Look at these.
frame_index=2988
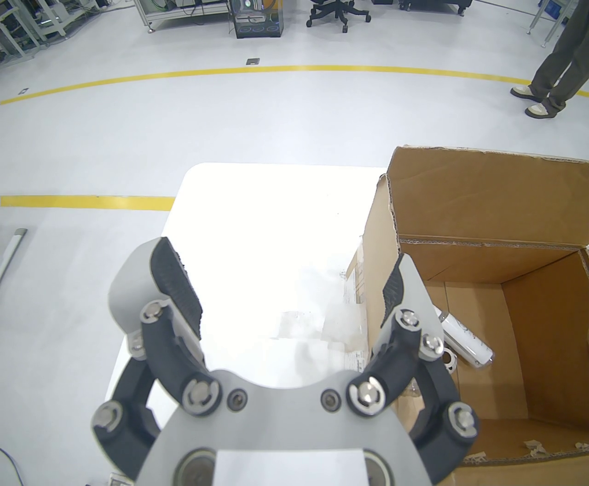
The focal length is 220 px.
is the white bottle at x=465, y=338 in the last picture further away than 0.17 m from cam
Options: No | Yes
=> Yes
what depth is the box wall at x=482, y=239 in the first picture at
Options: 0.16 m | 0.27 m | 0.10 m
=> 0.27 m
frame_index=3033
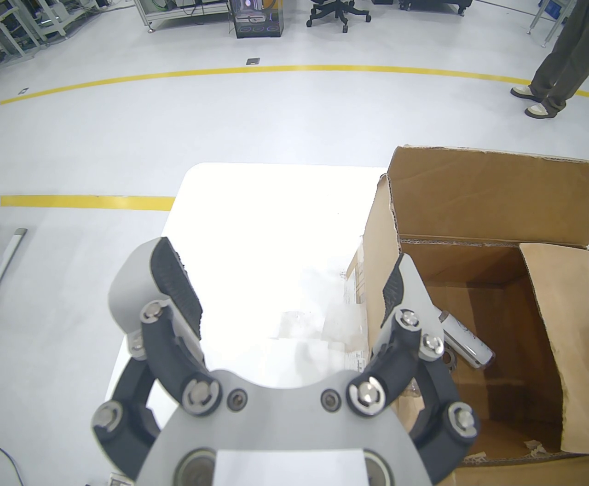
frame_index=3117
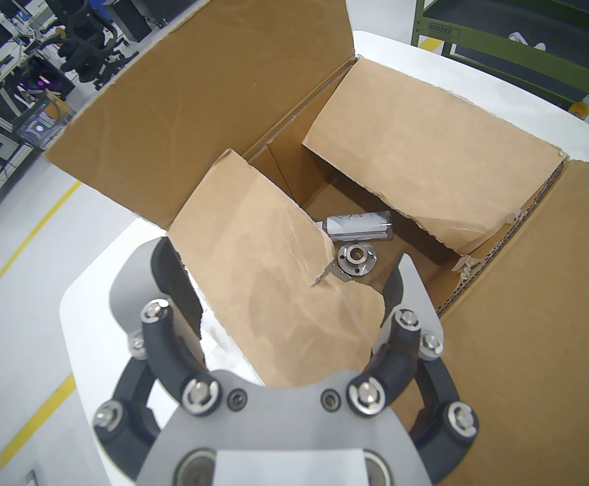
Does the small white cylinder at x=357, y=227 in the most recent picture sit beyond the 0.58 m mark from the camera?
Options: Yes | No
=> No
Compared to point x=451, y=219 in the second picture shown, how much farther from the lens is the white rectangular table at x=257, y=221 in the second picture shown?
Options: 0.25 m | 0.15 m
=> 0.25 m
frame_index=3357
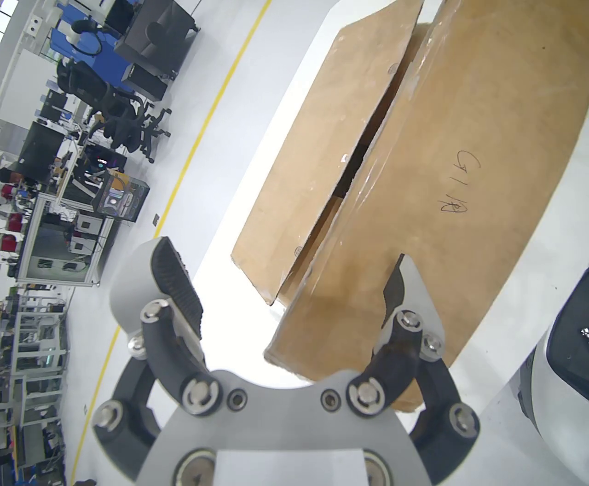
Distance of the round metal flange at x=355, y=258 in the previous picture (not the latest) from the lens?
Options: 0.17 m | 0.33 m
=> 0.33 m
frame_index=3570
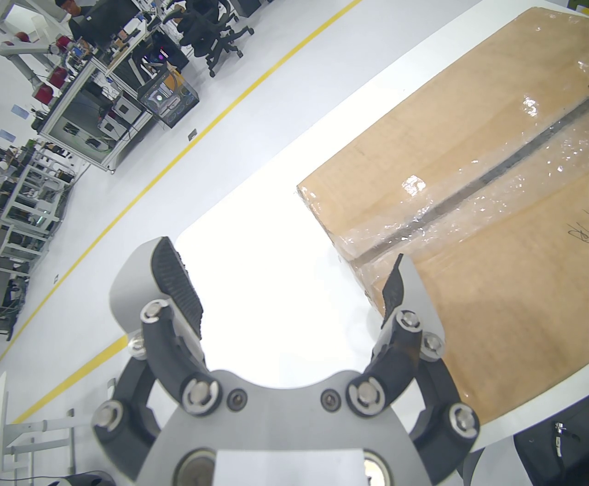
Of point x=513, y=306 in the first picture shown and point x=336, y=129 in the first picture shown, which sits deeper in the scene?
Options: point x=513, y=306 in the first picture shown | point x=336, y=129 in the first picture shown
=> point x=336, y=129 in the first picture shown
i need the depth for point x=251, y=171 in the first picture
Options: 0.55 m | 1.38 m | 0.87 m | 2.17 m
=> 0.55 m
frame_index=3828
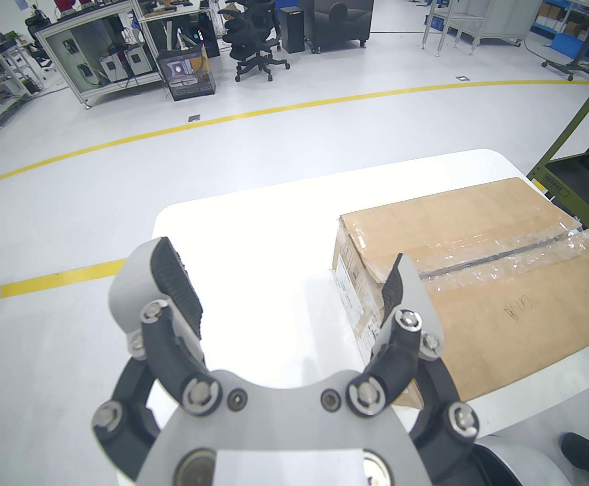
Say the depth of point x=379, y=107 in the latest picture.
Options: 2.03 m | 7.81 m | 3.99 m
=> 2.03 m
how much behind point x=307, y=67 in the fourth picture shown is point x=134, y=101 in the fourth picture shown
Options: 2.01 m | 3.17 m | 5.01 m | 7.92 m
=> 2.01 m
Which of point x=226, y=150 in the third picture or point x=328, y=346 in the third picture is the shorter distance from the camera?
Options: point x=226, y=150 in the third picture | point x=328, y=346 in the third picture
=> point x=328, y=346 in the third picture
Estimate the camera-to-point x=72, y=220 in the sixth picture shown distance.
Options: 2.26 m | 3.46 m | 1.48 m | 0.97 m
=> 1.48 m
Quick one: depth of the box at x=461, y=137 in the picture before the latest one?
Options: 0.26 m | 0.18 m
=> 0.18 m
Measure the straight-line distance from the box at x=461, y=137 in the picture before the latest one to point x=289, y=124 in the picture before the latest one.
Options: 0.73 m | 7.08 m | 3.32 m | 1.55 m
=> 1.55 m
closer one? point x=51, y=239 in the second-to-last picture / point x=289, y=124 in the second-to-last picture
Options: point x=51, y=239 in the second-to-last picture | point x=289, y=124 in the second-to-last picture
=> point x=289, y=124 in the second-to-last picture
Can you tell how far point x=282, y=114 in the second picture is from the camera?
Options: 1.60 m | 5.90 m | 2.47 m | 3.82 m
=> 1.60 m
